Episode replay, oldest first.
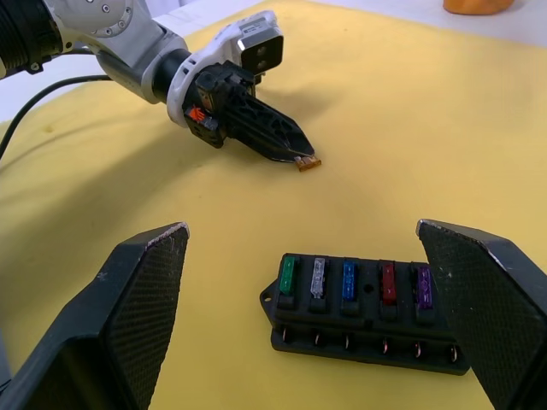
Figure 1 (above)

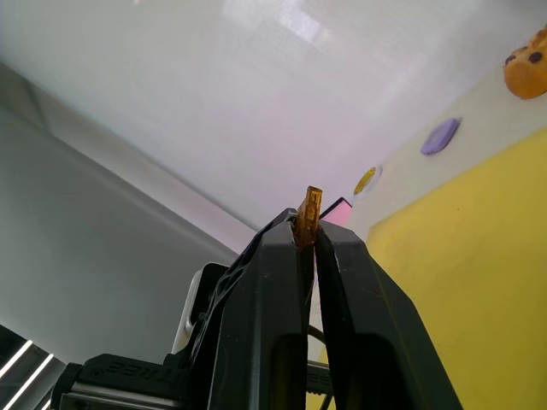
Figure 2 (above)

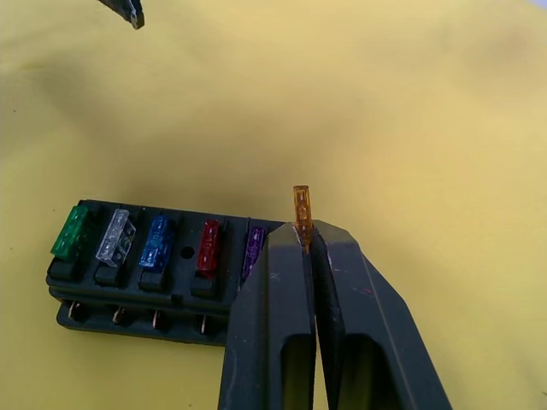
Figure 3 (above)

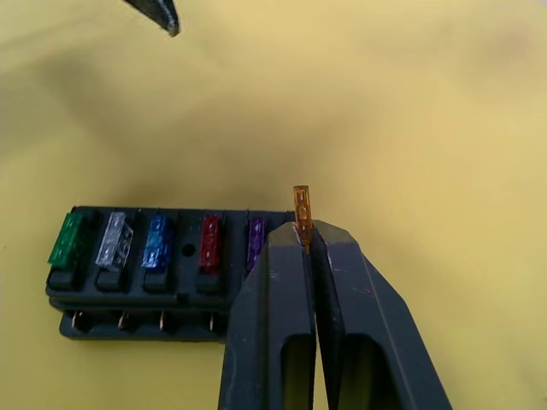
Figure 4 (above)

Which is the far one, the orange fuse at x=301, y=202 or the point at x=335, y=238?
orange fuse at x=301, y=202

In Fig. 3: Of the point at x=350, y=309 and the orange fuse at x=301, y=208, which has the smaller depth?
point at x=350, y=309

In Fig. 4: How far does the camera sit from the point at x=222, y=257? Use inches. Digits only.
4.6

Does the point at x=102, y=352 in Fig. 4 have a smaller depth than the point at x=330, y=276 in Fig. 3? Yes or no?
no

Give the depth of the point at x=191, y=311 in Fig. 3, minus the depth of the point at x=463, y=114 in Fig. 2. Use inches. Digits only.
-16.9

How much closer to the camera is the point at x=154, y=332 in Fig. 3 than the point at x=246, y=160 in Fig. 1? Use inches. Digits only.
6.2

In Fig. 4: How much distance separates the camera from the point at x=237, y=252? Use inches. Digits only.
4.6

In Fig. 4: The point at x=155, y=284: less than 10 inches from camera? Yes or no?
yes

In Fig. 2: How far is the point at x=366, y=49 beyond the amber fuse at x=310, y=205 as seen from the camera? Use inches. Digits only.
22.7

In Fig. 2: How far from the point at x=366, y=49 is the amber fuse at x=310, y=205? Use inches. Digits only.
26.8

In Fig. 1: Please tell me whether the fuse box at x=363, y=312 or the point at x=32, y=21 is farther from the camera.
point at x=32, y=21

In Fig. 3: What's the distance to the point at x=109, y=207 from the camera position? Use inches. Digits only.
4.8

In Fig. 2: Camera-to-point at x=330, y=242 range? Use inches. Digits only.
3.1

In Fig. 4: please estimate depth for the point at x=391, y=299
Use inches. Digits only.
2.6

